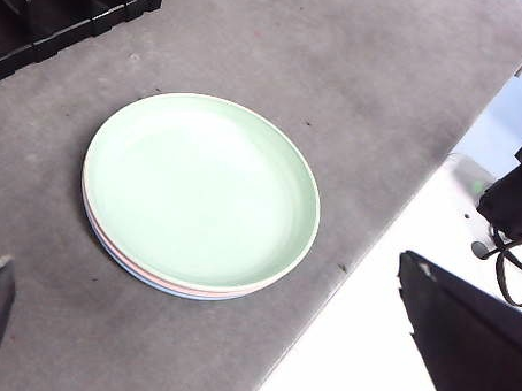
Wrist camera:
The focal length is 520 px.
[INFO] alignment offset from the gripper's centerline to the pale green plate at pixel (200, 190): left 1 cm, down 13 cm
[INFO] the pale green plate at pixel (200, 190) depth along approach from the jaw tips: 32 cm
